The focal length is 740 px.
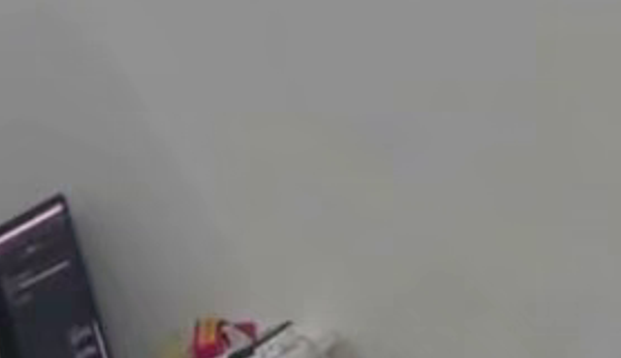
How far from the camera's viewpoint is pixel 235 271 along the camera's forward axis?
2.578ft

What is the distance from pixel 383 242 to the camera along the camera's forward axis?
0.72m

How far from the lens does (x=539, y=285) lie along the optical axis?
66.7 cm

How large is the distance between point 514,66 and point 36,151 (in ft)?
1.75

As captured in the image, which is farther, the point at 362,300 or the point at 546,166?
the point at 362,300

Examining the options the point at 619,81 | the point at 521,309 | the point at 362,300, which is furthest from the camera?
the point at 362,300

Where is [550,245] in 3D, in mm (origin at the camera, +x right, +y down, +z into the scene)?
(223, 61, 660)

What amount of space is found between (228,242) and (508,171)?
0.30 m

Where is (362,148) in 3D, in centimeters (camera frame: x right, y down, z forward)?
(5.3, -2.8, 72.0)

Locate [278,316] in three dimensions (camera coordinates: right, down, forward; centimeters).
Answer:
(-3.2, 14.5, 77.2)

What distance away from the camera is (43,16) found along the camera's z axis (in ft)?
2.77

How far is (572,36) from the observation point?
0.64 m

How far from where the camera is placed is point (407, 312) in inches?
28.29

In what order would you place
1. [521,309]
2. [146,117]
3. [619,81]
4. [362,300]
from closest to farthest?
[619,81] < [521,309] < [362,300] < [146,117]

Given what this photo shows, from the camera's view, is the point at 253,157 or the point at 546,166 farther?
the point at 253,157

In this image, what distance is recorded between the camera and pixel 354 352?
74.4 cm

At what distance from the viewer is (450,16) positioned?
0.68 meters

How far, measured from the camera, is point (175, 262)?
81.2cm

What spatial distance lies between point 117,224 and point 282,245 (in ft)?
0.65

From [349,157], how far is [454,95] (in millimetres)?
120

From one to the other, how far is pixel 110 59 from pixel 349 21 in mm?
269

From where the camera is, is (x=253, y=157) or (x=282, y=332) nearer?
(x=282, y=332)

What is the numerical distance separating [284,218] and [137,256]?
0.18 m
